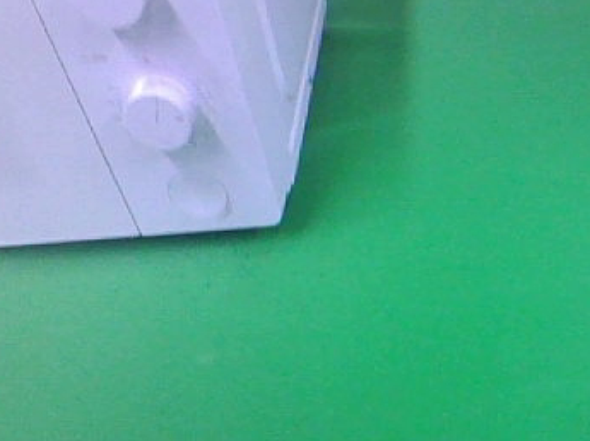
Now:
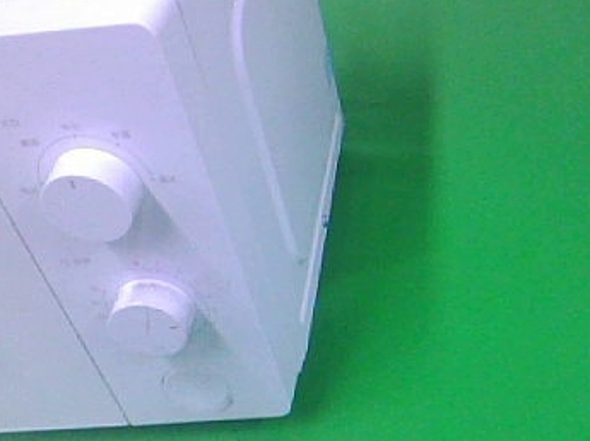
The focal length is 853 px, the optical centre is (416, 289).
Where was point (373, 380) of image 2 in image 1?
[354, 201]
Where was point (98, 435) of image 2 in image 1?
[111, 247]
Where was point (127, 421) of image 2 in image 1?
[138, 231]
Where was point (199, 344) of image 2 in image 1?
[201, 147]
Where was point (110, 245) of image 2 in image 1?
[125, 38]
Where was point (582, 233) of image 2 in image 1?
[541, 86]
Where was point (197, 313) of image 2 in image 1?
[199, 113]
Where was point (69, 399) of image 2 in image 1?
[86, 207]
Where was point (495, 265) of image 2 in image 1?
[463, 113]
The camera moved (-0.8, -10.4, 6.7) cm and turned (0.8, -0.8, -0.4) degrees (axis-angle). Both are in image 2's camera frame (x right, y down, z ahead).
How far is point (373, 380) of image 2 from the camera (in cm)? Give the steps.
In image 1: (354, 201)
Lens distortion: small
With the camera's turn undone = (354, 201) rotated by (-0.8, 0.8, 0.4) degrees = (367, 213)
Parallax in y = 213 - 380 = -167 px
Pixels from centre = 213 - 289 = -76 px
Depth = (focal length * move down - pixels from centre * move ahead) / parallax = (853 * (-10.4) - (-76) * 6.7) / (-167) = (-8871.2 - (-509.2)) / (-167) = -8362 / (-167) = 50.1 cm
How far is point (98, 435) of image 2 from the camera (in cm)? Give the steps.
In image 1: (111, 247)
Lens distortion: small
With the camera's turn undone = (111, 247) rotated by (-0.8, 0.8, 0.4) degrees = (125, 257)
Parallax in y = 257 - 435 = -178 px
Pixels from centre = 257 - 289 = -32 px
Depth = (focal length * move down - pixels from centre * move ahead) / parallax = (853 * (-10.4) - (-32) * 6.7) / (-178) = (-8871.2 - (-214.4)) / (-178) = -8656.8 / (-178) = 48.6 cm
